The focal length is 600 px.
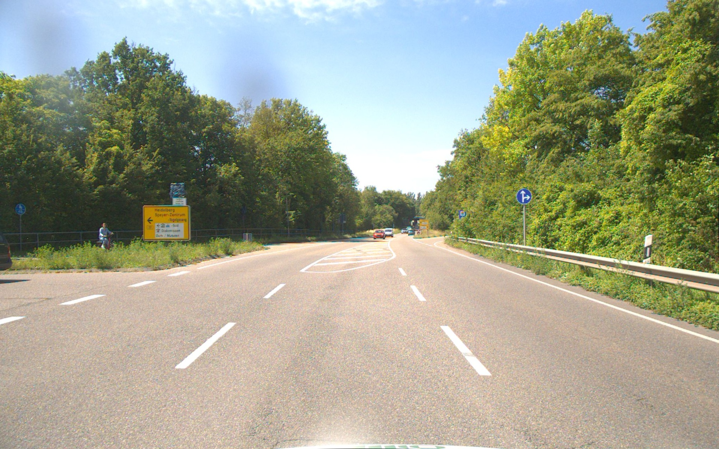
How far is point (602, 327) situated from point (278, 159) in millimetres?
60999

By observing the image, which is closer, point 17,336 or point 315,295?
point 17,336

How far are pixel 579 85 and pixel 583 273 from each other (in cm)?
1630

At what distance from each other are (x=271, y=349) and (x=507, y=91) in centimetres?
2766

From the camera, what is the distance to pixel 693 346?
302 inches

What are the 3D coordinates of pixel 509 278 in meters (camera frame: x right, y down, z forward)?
(4.07, 1.55, 17.01)

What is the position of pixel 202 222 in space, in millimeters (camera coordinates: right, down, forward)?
(-13741, 111, 51142)

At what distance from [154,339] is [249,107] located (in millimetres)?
58326

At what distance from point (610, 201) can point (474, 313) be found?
14822 mm

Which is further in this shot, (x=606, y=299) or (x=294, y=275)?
(x=294, y=275)

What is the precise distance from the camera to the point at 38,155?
116 feet

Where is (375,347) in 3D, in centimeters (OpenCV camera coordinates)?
(12, 148, 741)

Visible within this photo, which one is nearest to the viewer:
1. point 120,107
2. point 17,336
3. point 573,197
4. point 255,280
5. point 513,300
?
point 17,336

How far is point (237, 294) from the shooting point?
41.5 feet

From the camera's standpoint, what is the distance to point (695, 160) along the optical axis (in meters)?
17.0

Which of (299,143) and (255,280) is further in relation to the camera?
(299,143)

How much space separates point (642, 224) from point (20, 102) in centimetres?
3458

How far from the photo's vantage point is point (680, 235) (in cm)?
1513

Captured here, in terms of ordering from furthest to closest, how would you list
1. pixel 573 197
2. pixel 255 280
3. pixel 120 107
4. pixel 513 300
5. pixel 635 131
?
pixel 120 107, pixel 573 197, pixel 635 131, pixel 255 280, pixel 513 300

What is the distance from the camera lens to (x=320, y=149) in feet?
232

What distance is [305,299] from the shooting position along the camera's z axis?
12.0 meters

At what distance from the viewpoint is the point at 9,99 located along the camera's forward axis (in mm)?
35516

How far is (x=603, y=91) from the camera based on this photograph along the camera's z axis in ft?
105
